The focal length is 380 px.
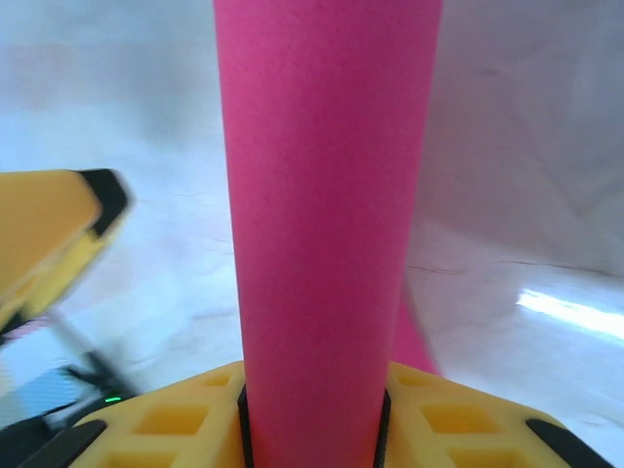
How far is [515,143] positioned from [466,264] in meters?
0.04

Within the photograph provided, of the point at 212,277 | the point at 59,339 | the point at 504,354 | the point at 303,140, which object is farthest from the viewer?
the point at 59,339

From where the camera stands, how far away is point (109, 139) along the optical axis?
0.811 feet

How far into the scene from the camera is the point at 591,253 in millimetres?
96

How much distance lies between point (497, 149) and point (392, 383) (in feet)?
0.22

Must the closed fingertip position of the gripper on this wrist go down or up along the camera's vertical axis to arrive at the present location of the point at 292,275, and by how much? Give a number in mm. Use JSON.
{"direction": "up", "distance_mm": 29}

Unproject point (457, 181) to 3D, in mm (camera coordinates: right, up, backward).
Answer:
(44, 16, -112)

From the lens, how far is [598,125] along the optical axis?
0.283 ft

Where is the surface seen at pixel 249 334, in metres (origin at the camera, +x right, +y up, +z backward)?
(-0.010, -0.017, -0.065)

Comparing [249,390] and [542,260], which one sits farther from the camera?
[542,260]

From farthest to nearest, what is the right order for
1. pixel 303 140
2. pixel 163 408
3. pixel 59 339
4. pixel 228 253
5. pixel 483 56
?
pixel 59 339, pixel 228 253, pixel 483 56, pixel 163 408, pixel 303 140

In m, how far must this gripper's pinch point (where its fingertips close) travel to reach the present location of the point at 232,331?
0.15

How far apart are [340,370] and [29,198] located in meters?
0.09

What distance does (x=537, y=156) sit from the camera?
0.316ft

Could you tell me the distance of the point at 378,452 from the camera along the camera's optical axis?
0.259ft

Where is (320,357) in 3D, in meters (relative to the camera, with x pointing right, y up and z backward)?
(0.002, -0.019, -0.060)

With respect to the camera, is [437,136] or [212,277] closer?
[437,136]

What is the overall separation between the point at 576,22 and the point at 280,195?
0.265 feet

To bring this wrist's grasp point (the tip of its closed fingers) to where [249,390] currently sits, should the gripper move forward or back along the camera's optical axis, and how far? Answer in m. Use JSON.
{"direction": "back", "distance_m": 0.019}

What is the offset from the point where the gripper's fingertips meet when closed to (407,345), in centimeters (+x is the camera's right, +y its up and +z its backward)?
(3.6, -0.6, -5.0)

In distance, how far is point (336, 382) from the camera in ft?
0.20

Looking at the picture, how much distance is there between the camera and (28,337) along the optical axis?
638mm

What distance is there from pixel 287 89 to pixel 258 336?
3.9 cm

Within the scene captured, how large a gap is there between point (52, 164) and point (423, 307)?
35.1cm

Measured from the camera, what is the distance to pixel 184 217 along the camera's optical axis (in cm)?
22.0

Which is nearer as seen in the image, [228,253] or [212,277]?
[228,253]

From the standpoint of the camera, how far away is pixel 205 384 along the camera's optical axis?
7.7 cm
